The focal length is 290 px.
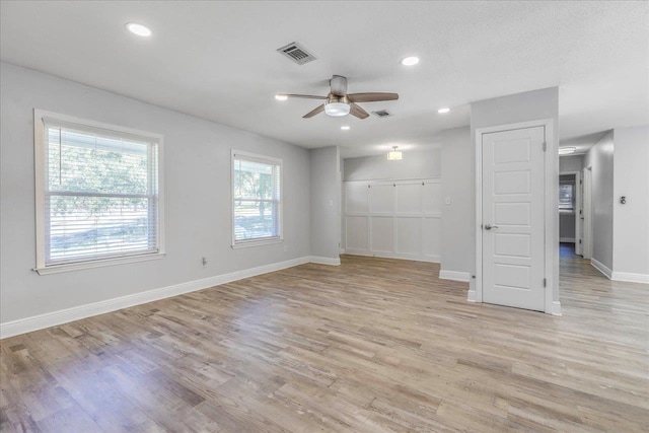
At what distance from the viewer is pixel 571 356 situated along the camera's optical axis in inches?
96.2

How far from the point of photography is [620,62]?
2.78 m

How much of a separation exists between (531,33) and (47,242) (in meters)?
4.96

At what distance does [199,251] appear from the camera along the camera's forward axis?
4.62 m

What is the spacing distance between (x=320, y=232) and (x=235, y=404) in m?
5.04

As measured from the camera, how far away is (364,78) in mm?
3121

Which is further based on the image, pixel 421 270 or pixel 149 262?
pixel 421 270

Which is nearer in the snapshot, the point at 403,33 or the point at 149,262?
the point at 403,33

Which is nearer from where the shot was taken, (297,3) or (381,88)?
(297,3)

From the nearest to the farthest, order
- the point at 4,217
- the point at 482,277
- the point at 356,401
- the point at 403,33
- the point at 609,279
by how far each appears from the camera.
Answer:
the point at 356,401, the point at 403,33, the point at 4,217, the point at 482,277, the point at 609,279

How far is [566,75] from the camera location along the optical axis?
10.1 feet

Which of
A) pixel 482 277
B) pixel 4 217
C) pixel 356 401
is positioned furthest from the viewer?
pixel 482 277

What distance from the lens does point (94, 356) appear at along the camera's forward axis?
2.48 meters

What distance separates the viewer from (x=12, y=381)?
211cm

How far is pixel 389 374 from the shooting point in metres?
2.18

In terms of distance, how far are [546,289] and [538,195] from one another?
110 centimetres

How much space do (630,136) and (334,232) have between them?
5531 millimetres

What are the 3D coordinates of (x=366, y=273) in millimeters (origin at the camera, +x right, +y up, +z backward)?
(823, -1111, -5754)

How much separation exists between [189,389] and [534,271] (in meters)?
3.76

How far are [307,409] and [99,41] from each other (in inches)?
129

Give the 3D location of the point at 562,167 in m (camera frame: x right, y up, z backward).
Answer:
(6.46, 1.32, -7.99)

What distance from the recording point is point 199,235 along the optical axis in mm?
4617

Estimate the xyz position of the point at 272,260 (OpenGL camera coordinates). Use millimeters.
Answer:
(-1058, -883, -5957)
